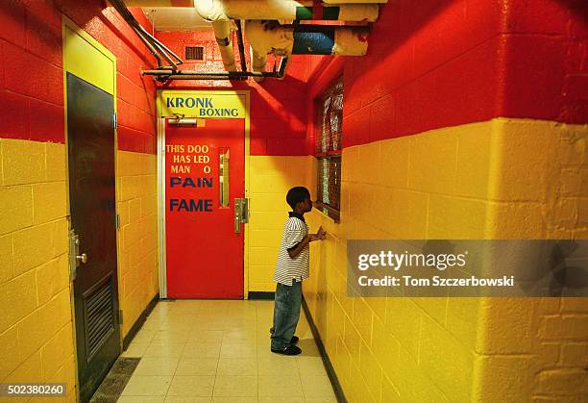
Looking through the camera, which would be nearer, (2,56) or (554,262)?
(554,262)

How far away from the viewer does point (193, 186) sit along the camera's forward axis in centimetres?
420

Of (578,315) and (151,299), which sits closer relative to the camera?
(578,315)

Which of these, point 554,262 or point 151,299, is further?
point 151,299

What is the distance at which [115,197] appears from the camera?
2.95 meters

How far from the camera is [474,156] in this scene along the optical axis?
0.99 metres

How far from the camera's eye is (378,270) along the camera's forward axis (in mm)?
1694

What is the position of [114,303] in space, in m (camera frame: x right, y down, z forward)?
(-1.38, 0.78, 2.88)

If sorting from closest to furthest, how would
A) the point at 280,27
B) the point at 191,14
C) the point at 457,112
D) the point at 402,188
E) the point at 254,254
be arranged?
1. the point at 457,112
2. the point at 402,188
3. the point at 280,27
4. the point at 191,14
5. the point at 254,254

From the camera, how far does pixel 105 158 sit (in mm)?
2672

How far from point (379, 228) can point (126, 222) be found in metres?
2.39

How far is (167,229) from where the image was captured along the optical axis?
166 inches

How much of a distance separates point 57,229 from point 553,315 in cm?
218

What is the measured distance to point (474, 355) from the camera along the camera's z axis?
98 centimetres

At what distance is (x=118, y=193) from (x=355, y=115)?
6.65 ft

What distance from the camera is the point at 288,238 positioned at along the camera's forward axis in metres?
2.89

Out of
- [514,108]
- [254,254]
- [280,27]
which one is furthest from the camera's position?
[254,254]

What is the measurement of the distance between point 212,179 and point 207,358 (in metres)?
1.93

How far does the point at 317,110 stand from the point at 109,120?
2.00 metres

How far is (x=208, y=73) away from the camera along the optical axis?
12.6 ft

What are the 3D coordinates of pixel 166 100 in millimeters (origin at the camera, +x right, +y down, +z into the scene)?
(-1394, -1105, 4102)

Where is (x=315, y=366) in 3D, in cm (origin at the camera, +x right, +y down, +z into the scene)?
(17, 129, 292)

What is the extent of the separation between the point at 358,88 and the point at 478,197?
127 cm
